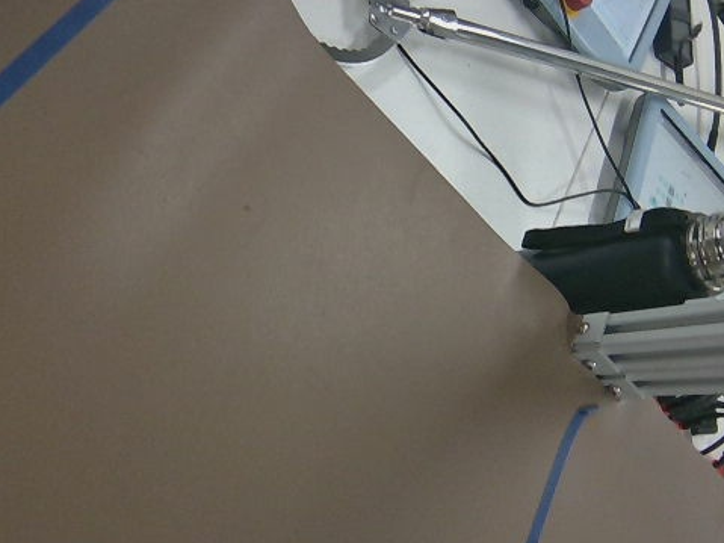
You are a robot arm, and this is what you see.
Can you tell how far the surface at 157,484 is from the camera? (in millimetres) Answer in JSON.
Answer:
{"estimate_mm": 314}
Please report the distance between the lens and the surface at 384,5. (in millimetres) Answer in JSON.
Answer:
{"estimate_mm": 574}
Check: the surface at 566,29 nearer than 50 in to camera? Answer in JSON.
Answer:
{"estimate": true}
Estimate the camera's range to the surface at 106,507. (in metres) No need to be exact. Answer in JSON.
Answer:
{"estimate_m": 0.30}
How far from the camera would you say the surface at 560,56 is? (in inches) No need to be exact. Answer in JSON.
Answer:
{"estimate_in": 27}
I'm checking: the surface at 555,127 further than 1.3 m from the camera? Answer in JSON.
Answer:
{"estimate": false}
